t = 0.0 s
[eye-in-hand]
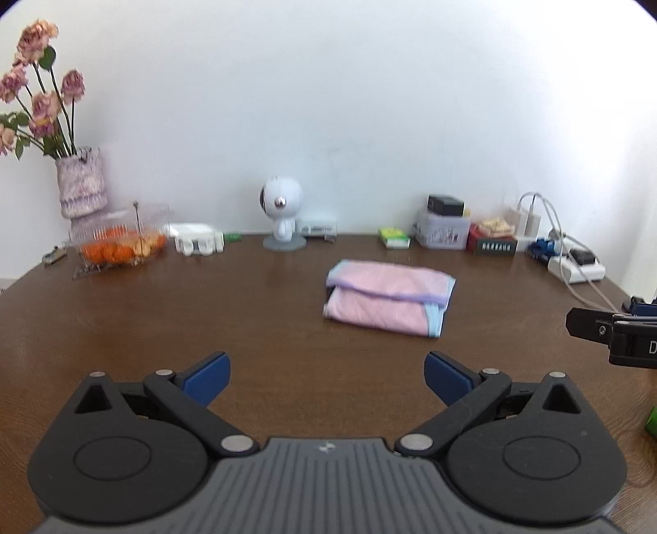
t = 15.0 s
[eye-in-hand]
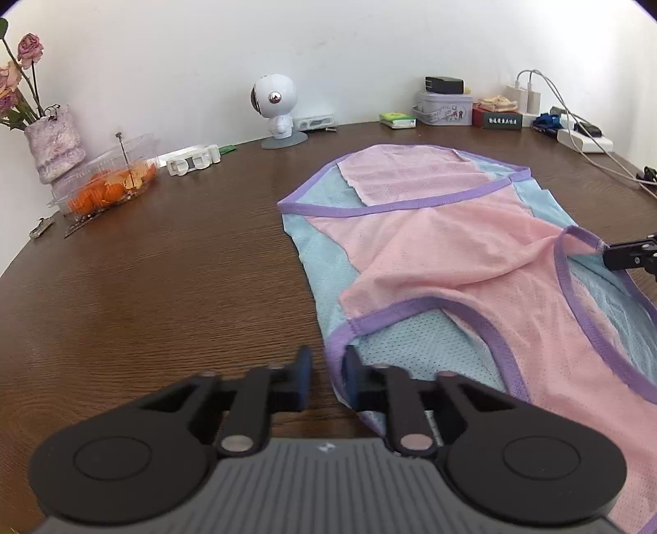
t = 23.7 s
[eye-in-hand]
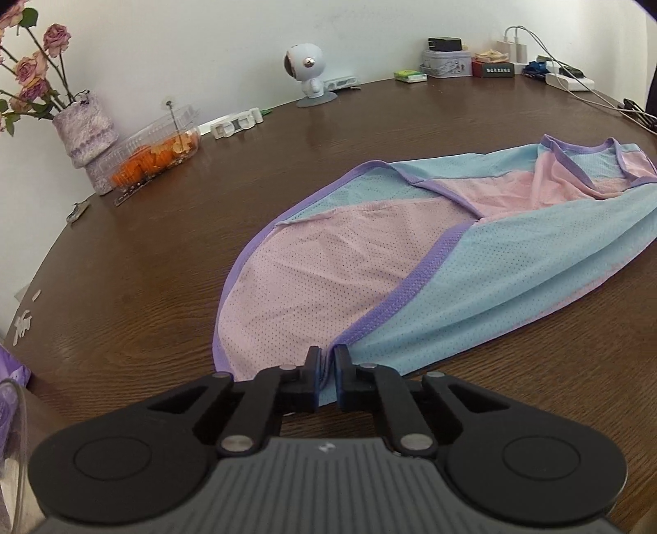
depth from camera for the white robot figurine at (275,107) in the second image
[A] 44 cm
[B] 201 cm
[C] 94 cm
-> A
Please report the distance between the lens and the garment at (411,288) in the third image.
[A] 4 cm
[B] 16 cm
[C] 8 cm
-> B
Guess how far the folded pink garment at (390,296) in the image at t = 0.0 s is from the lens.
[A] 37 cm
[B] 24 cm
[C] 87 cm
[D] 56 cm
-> A
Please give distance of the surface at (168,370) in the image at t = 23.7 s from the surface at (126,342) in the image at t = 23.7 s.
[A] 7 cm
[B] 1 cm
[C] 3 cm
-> A
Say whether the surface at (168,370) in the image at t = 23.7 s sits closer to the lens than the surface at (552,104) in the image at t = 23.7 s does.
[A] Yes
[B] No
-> A
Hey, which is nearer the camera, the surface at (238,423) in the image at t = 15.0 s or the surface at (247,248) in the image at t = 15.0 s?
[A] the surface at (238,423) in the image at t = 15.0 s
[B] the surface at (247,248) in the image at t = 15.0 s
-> A
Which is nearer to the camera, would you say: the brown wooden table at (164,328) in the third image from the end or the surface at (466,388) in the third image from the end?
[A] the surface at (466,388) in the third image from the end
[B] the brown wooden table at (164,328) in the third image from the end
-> A
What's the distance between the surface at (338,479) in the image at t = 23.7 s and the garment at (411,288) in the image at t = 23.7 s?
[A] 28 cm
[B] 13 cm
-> B
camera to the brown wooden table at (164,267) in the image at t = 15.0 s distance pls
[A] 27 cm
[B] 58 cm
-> A
